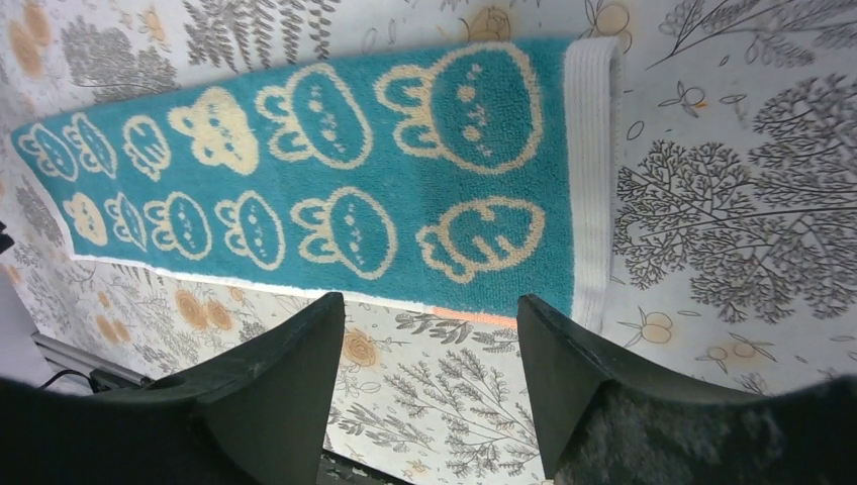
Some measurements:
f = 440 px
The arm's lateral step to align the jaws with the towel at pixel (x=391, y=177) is 1.9 cm to the left.
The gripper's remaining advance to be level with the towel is 7.4 cm.
